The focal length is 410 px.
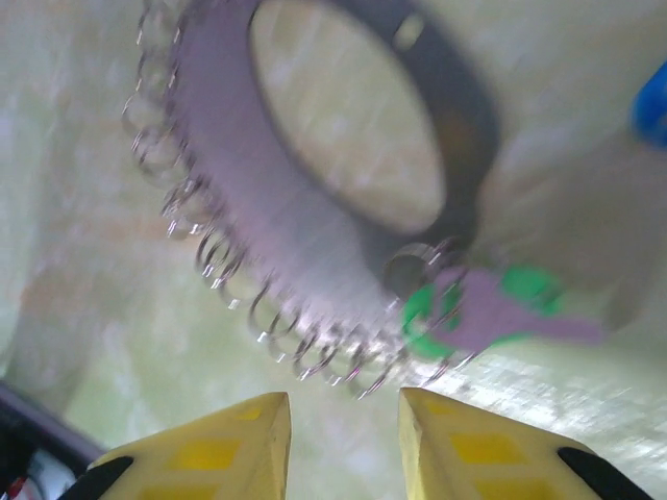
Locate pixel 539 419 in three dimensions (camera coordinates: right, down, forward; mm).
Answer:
(68, 56, 134)

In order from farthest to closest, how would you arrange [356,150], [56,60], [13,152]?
[13,152] → [56,60] → [356,150]

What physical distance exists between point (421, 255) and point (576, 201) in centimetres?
5.1

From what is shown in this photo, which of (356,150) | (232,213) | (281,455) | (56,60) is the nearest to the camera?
(281,455)

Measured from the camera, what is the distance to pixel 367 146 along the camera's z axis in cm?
15.1

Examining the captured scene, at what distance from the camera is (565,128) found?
12.1 cm

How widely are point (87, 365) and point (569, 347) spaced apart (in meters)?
0.266

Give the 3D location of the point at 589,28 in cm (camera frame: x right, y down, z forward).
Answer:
(7.3, -6.4, 11.6)

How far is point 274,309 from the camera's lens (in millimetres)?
180

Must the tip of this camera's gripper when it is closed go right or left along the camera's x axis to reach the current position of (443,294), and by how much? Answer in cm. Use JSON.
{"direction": "right", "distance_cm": 3.3}

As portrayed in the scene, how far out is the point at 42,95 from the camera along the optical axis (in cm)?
24.4

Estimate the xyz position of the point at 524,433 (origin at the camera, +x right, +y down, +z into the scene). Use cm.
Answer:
(3.2, 3.1, 6.8)

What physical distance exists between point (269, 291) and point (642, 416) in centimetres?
13.9

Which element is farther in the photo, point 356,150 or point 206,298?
point 206,298

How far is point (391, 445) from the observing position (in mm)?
160

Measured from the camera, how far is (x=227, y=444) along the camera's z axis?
7.1 cm

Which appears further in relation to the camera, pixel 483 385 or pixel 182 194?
pixel 182 194

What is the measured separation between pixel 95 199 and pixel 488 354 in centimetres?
22.1

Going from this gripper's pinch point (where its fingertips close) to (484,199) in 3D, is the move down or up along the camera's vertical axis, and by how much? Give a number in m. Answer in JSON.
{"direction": "up", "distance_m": 0.053}

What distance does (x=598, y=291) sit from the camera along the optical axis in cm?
12.2

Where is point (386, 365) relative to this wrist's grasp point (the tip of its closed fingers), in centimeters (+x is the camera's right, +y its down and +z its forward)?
(1.8, 0.8, 6.5)

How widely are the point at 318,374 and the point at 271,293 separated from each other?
0.133 feet

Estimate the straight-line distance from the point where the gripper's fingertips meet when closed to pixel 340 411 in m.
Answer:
0.083

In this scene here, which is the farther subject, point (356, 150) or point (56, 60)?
point (56, 60)

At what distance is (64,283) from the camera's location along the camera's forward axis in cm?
25.5

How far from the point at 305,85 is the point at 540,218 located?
10.0 cm

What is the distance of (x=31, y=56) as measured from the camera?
0.244m
